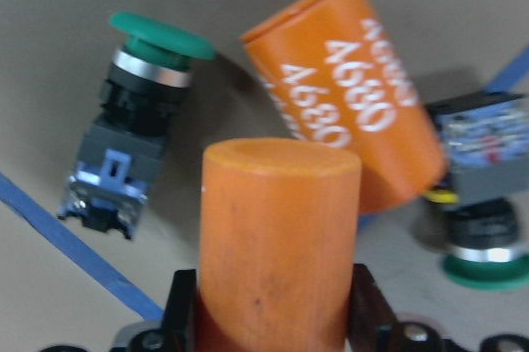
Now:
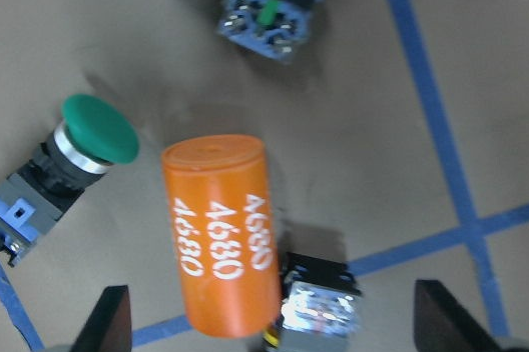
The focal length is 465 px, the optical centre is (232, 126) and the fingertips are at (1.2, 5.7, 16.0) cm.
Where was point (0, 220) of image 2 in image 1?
[96, 188]
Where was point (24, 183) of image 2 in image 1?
[106, 131]
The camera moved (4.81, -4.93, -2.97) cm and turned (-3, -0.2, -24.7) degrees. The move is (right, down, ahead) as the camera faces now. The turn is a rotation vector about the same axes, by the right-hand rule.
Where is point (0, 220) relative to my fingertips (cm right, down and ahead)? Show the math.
In image 1: (96, 188)
Lens distortion: small
Without the rotation = (96, 188) rotated by (3, 0.2, 24.7) degrees = (90, 102)
Disparity in y = 102 - 220 = -118 px
Pixels from centre = 102 - 126 = -24 px
Depth = (focal length × move down - pixels from centre × move ahead) / disparity = (465 × (-4.93) - (-24) × (-2.97)) / (-118) = (-2292.45 - 71.28) / (-118) = -2363.73 / (-118) = 20.0 cm
Right of the camera = (x - centre x) × depth / focal length = (0 - 232) × 20.0 / 465 = -10.0 cm
Down from the camera = (y - centre y) × depth / focal length = (220 - 126) × 20.0 / 465 = 4.0 cm
From the fingertips = (right, down, depth) - fingertips = (-10.0, 4.0, 20.0) - (1.2, 5.7, 16.0) = (-11.2, -1.7, 4.0) cm
If I closed now, would that point be between the fingertips? no
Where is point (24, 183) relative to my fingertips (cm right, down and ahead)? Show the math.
In image 1: (106, 131)
Lens distortion: small
Without the rotation = (106, 131) rotated by (3, 0.2, 24.7) degrees = (122, 54)
Disparity in y = 54 - 183 = -129 px
Pixels from centre = 54 - 126 = -72 px
Depth = (focal length × move down - pixels from centre × move ahead) / disparity = (465 × (-4.93) - (-72) × (-2.97)) / (-129) = (-2292.45 - 213.84) / (-129) = -2506.29 / (-129) = 19.4 cm
Right of the camera = (x - centre x) × depth / focal length = (24 - 232) × 19.4 / 465 = -8.7 cm
Down from the camera = (y - centre y) × depth / focal length = (183 - 126) × 19.4 / 465 = 2.4 cm
From the fingertips = (right, down, depth) - fingertips = (-8.7, 2.4, 19.4) - (1.2, 5.7, 16.0) = (-9.9, -3.3, 3.4) cm
If I closed now, would that point be between the fingertips? no
